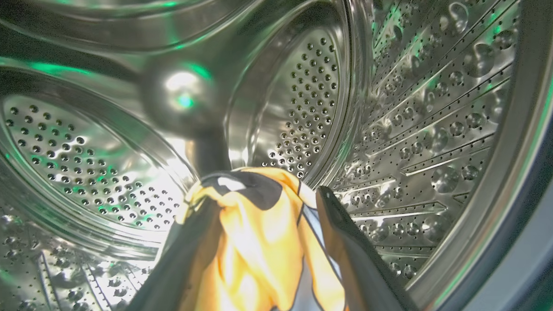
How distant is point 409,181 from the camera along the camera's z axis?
254 mm

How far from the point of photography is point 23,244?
25.8 cm

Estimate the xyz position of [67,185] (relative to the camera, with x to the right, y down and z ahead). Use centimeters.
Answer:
(-29.2, 4.2, 31.3)

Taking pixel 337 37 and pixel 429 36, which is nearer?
pixel 429 36

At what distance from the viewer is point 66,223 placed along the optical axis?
1.035 ft

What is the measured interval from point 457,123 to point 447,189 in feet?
0.207

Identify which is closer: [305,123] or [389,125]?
[389,125]

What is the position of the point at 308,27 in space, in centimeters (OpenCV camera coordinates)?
(4.4, -17.9, 31.7)

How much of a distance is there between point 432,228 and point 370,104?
0.602 feet

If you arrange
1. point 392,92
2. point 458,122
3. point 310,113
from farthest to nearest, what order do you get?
point 310,113 > point 392,92 > point 458,122

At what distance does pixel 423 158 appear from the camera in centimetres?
24.1

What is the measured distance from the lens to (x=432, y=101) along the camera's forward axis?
0.763 feet

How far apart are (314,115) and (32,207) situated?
41.6cm

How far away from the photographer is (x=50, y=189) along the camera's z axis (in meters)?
0.307

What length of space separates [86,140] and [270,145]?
9.97 inches

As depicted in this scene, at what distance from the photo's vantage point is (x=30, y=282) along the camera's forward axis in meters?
0.236

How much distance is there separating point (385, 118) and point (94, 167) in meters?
0.404

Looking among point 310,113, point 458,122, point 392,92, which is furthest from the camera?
point 310,113

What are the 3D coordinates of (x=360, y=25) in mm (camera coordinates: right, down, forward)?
(115, -177, 309)

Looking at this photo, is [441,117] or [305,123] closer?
[441,117]

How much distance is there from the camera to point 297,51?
328mm

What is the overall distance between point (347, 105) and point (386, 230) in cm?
19.5

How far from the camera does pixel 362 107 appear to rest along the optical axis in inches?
13.65
